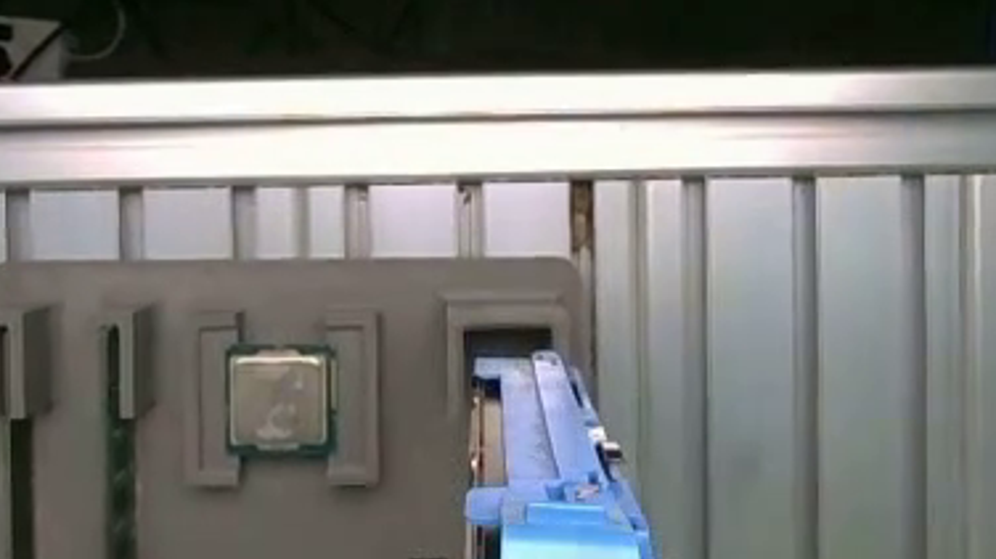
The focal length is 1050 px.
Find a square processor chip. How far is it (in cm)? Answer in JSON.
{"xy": [284, 398], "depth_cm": 35.1}
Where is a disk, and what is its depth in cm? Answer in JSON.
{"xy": [547, 454], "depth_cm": 17.9}
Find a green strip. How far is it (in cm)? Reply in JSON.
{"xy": [125, 478], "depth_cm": 35.3}
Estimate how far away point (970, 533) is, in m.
0.381
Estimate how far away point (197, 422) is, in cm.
35.3
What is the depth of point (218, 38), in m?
1.198
